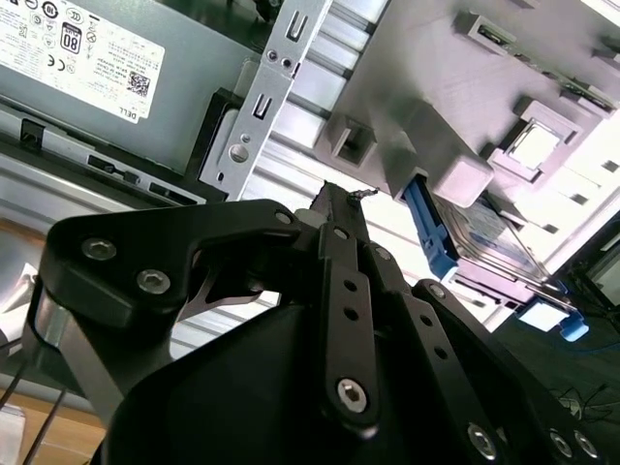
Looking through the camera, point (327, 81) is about 335 mm away.
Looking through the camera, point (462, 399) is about 72 mm away.
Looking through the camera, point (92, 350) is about 68 mm away.
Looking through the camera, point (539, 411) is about 83 mm away.
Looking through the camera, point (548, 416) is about 83 mm away.
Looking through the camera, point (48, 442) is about 840 mm away.
